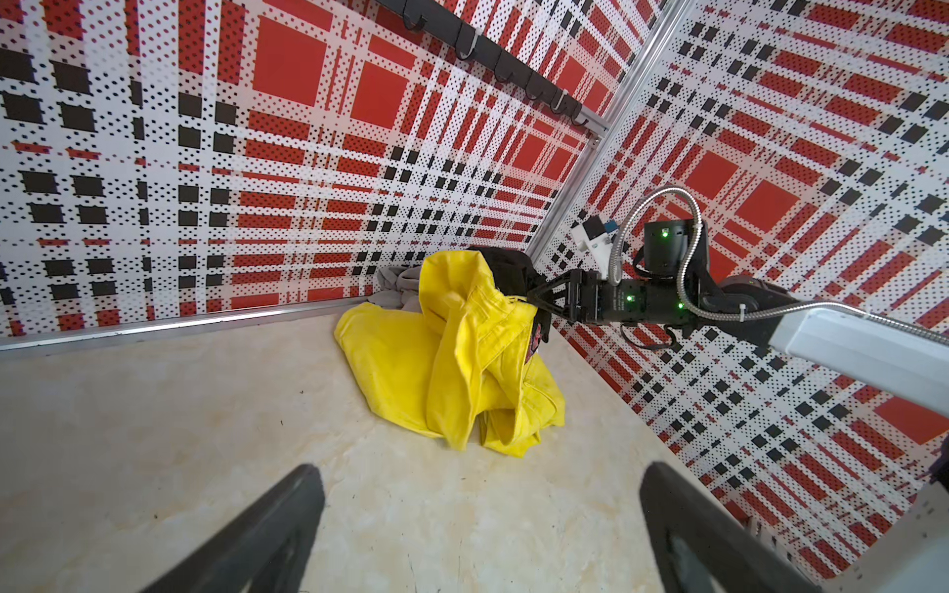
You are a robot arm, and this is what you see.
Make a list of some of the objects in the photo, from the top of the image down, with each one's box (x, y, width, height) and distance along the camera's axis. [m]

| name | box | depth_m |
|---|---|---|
| black hook rack | [377, 0, 216, 131] | 0.573 |
| gray cloth | [368, 266, 54, 46] | 0.707 |

